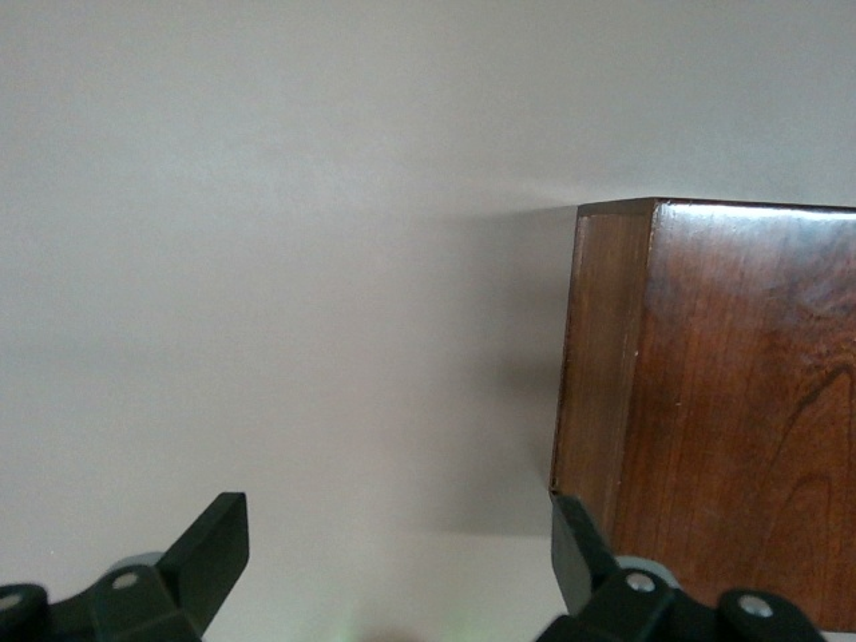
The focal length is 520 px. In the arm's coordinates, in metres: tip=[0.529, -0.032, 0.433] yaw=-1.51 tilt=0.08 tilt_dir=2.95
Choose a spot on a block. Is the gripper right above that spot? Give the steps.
Block: at (705, 434)
Spot straight below the gripper: (430, 319)
Gap right in the picture ≈ 0.215 m
Gap up in the picture ≈ -0.062 m
Picture right, in the arm's axes = (cos(yaw), sin(yaw)) = (cos(-1.51), sin(-1.51)) = (0.061, -0.998)
Picture up, in the arm's axes = (-sin(yaw), cos(yaw)) = (0.998, 0.061)
Move = gap right · picture right + gap up · picture up = 0.215 · (0.061, -0.998) + (-0.062) · (0.998, 0.061) = (-0.049, -0.218) m
Target = tip + move = (0.529, -0.032) + (-0.049, -0.218) = (0.480, -0.250) m
Length of the move = √((-0.049)² + (-0.218)²) = 0.223 m
Lined up (within 0.02 m)? 0.223 ≥ 0.02, so no
